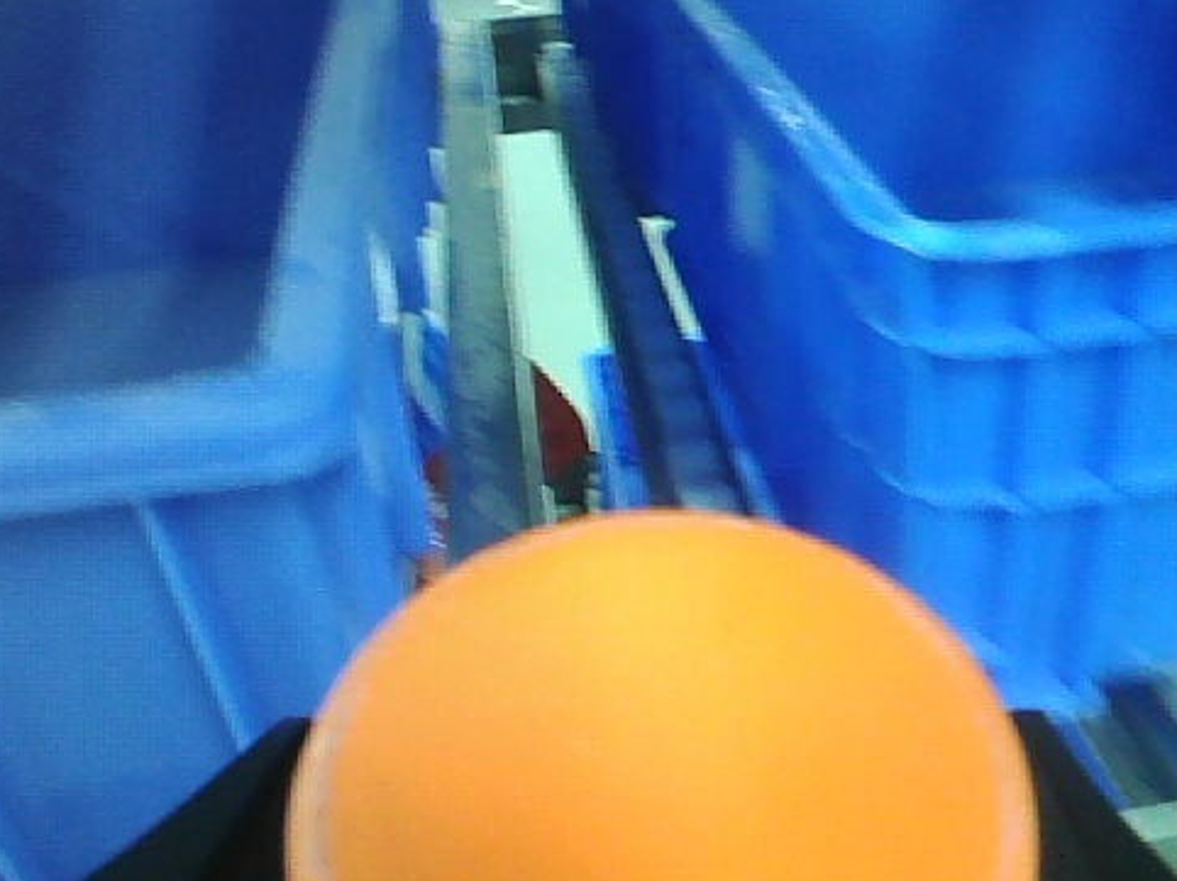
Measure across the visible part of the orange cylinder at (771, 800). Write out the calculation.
Actual size ≈ 5.1 cm
Endpoints: (291, 800), (1031, 800)
Size in the image = 1031 - 291 = 740 px
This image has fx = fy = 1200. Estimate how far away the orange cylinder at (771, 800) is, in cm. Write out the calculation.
Distance = focal length * actual size / size in the image = 1200 * 5.1 / 740 = 8.3 cm
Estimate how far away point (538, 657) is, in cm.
9.0
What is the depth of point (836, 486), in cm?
38.6
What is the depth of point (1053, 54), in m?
0.676
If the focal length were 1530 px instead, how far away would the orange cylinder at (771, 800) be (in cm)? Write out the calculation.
Distance = focal length * actual size / size in the image = 1530 * 5.1 / 740 = 10.5 cm
